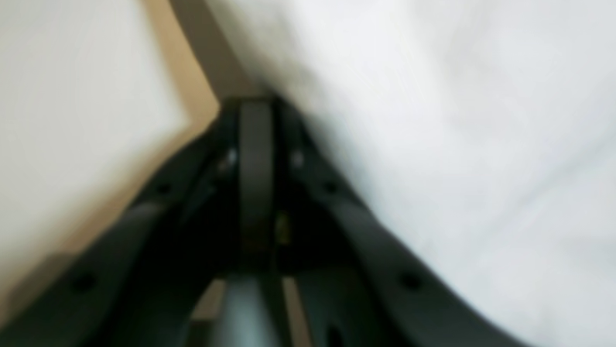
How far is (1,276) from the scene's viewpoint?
9.5 centimetres

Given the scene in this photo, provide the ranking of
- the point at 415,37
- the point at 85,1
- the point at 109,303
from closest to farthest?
the point at 109,303 < the point at 85,1 < the point at 415,37

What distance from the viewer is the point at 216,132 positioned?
0.10 m

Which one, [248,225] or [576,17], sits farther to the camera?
[576,17]

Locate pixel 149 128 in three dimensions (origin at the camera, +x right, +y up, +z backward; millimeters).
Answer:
(-41, 11, -103)

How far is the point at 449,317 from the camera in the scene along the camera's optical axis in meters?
0.06

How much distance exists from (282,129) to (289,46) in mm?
22

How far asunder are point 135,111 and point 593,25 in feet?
0.53

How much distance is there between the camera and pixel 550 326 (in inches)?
6.13

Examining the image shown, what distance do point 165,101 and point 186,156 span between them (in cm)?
1.9

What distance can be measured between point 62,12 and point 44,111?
0.98 inches

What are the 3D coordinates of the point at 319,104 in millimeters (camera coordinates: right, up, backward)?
(3, 18, -109)

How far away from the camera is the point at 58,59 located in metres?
0.09

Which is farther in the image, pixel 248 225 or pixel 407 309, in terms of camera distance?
pixel 248 225

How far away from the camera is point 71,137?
9.6 cm

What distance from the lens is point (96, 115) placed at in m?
0.10

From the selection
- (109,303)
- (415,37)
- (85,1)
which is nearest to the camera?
(109,303)

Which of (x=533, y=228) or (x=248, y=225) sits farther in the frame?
(x=533, y=228)

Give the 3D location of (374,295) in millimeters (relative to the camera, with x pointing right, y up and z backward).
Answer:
(9, -18, -65)

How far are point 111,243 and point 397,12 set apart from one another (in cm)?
10.6

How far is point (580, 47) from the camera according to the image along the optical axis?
0.521ft

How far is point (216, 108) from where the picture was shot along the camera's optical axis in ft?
0.36
